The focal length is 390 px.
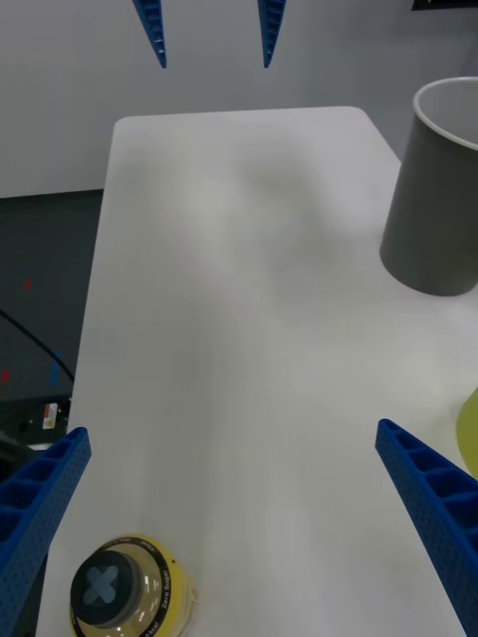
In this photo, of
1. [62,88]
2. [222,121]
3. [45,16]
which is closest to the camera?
[222,121]

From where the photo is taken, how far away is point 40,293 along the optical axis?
61.65 inches

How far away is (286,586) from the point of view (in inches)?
13.80

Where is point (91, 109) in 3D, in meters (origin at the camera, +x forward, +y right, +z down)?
(1.663, -0.617, -0.911)

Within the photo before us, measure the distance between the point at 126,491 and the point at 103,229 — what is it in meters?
0.434

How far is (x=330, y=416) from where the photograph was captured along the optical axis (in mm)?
456

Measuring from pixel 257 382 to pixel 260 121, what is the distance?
2.293ft

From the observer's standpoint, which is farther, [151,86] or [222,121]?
[151,86]

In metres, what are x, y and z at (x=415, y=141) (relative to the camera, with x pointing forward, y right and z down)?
(0.461, 0.215, -0.215)

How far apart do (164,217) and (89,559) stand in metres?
0.581

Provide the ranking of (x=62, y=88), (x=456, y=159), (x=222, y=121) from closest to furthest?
(x=456, y=159)
(x=222, y=121)
(x=62, y=88)

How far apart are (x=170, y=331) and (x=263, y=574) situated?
0.301m

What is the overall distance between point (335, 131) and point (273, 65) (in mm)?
997

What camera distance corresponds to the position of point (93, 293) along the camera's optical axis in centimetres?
56.8

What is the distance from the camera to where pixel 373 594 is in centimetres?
34.8

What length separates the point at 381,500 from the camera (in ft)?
1.307

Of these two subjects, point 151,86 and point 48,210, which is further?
point 48,210

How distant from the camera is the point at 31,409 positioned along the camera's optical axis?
3.412 ft

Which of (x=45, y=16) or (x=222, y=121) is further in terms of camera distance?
(x=45, y=16)

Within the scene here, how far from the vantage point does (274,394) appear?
1.553ft

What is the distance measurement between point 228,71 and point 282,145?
1038 mm

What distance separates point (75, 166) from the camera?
1852 millimetres

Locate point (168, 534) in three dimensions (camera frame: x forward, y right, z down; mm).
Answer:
(375, -64, 206)
